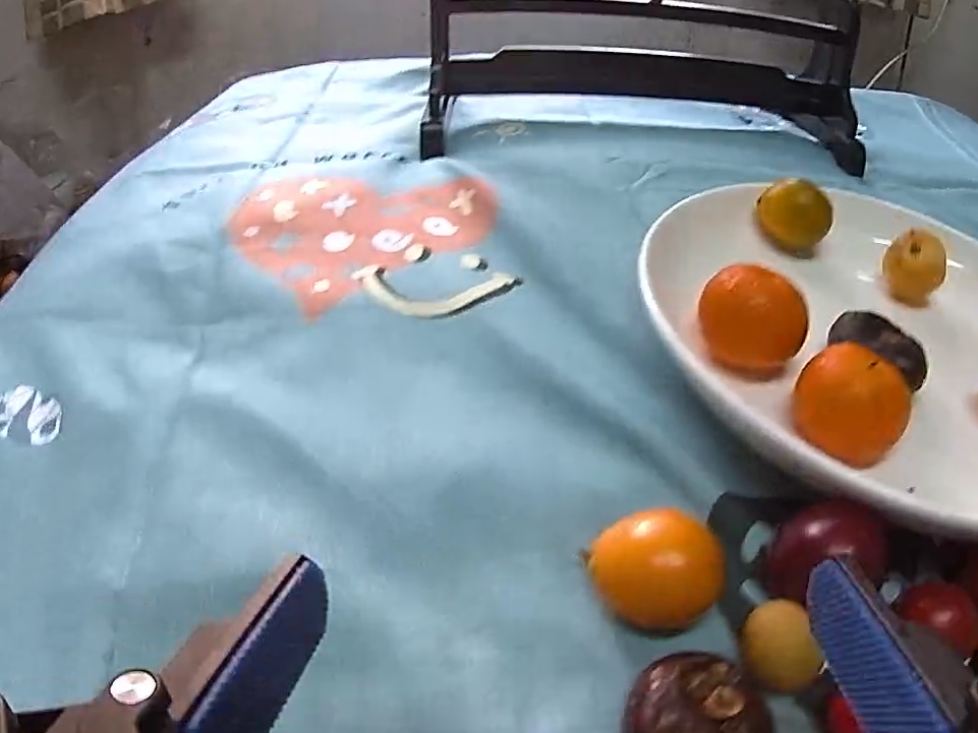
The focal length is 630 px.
Operator: For the fruit at (657, 562) to come late in a sideways sweep across the picture, which side should the sweep start on, right or left?
Robot: left
Operator: If the robot pushed the red tomato at (946, 608) sideways toward the fruit at (657, 562), would it push to the right or left, as seen by the camera?
Robot: left
Operator: With 12 o'clock as straight ahead, which is closer to the direction of the red tomato at (946, 608) for a viewer at the camera looking where it looks: 9 o'clock or 3 o'clock?
Robot: 3 o'clock
